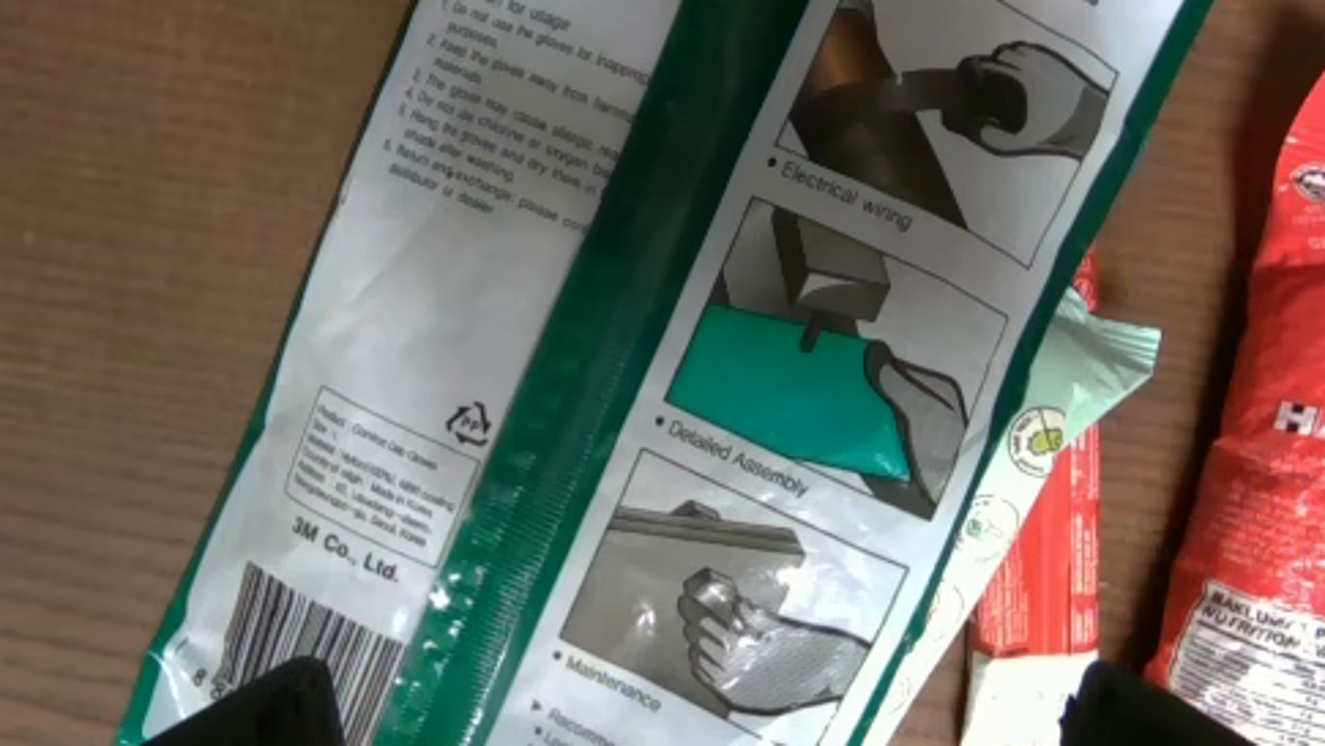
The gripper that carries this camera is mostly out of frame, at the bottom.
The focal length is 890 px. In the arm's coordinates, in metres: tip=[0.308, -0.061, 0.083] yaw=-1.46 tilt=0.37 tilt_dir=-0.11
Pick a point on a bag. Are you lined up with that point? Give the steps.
Bag: at (692, 449)
Spot straight below the gripper: (661, 567)
Offset right in the image ≈ 0.005 m
Offset up in the image ≈ 0.020 m
Image right, in the arm's axes = (cos(yaw), sin(yaw)) = (cos(-1.46), sin(-1.46)) = (0.111, -0.994)
Image up, in the arm's axes = (-sin(yaw), cos(yaw)) = (0.994, 0.111)
Move = offset right × image right + offset up × image up = 0.005 × (0.111, -0.994) + 0.020 × (0.994, 0.111) = (0.020, -0.003) m
New position = tip + move = (0.308, -0.061) + (0.020, -0.003) = (0.328, -0.064) m
Length of the move = √(0.020² + (-0.003)²) = 0.02022 m
Lined up (within 0.02 m)? 0.02022 ≥ 0.02, so no
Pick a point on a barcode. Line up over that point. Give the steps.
Barcode: at (285, 627)
Spot straight below the gripper: (661, 567)
Offset right in the image ≈ -0.069 m
Offset up in the image ≈ -0.015 m
Image right, in the arm's axes = (cos(yaw), sin(yaw)) = (cos(-1.46), sin(-1.46)) = (0.111, -0.994)
Image up, in the arm's axes = (-sin(yaw), cos(yaw)) = (0.994, 0.111)
Move = offset right × image right + offset up × image up = -0.069 × (0.111, -0.994) + (-0.015) × (0.994, 0.111) = (-0.023, 0.067) m
New position = tip + move = (0.308, -0.061) + (-0.023, 0.067) = (0.285, 0.006) m
Length of the move = √((-0.023)² + 0.067²) = 0.071 m
Lined up to begin with (within 0.02 m)? 0.071 ≥ 0.02, so no
